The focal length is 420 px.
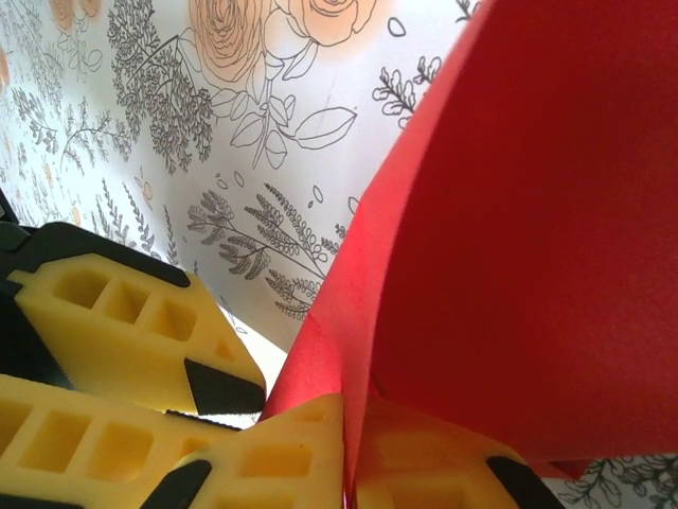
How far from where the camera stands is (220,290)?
0.488 ft

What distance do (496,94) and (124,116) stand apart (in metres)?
0.165

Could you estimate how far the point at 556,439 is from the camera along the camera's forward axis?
74 mm

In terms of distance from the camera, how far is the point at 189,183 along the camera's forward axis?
0.486ft

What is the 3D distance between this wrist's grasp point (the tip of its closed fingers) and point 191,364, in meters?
0.040

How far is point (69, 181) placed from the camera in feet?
0.854

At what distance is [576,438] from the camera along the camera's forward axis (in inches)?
2.80

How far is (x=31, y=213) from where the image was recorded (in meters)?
0.374

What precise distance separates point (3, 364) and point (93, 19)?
0.147 meters

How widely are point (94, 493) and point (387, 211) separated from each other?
77mm

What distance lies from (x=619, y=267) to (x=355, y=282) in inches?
1.92

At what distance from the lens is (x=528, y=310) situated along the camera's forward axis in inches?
2.80

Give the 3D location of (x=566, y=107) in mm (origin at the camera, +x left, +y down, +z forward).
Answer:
(-33, -21, 60)

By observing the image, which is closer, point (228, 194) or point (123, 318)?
point (123, 318)

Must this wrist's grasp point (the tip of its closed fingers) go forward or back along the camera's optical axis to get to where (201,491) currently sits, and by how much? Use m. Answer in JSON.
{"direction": "back", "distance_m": 0.038}

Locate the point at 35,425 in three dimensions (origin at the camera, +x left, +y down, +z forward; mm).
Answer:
(59, 33, 78)

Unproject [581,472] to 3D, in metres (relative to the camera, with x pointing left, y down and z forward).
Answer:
(-0.042, 0.038, 0.071)

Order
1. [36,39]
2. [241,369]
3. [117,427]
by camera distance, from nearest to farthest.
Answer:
[117,427], [241,369], [36,39]

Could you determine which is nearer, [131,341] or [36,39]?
[131,341]

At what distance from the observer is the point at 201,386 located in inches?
4.27

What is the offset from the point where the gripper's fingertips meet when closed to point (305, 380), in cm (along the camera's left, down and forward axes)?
(1.0, -0.4, 1.2)

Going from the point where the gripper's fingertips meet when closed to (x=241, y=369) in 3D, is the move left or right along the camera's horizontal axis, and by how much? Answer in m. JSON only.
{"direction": "left", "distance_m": 0.027}

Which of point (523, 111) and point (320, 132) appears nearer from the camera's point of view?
point (523, 111)

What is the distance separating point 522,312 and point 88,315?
0.311 ft

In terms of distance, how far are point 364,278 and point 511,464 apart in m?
0.043

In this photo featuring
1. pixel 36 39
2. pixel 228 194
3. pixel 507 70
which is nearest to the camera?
pixel 507 70

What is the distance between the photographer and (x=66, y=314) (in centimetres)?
9.5
